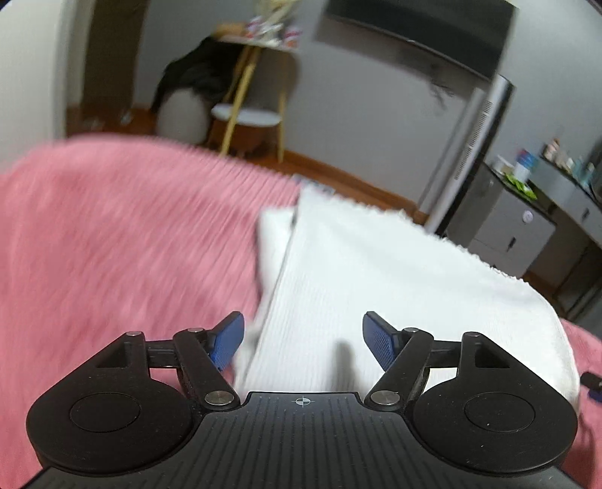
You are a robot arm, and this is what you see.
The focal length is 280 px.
Is the surface at <495, 310> further away from the camera than the pink blanket at <113, 233>?
Answer:
yes
Range to the white garment at <376, 282> (cm)? Leave out the unit.
Answer:
26.3
Estimate how far from the lens the surface at <110, 162> is. (Unit: cm) Leave out the unit.
Answer:
29.9
When you look at this photo, can you tell me which of the two, the surface at <516, 272> or the surface at <136, 209>, is positioned farther away from the camera that took it?
Answer:
surface at <516, 272>
What distance separates the pink blanket at <113, 233> from the surface at <408, 339> (cm)? Leave out the unit.
Answer:
25.4
Can you measure the surface at <516, 272> to the white garment at <376, 282> (cm)? Leave out the unit.
Answer:
135.2
